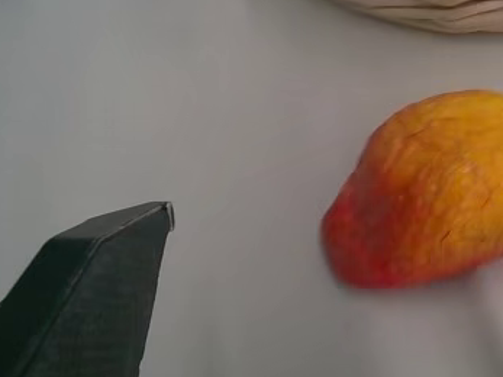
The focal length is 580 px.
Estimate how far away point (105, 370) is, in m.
0.072
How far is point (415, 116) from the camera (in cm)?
15.6
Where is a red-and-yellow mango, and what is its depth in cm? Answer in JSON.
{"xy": [438, 187], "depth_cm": 14.6}
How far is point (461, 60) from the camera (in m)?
0.218
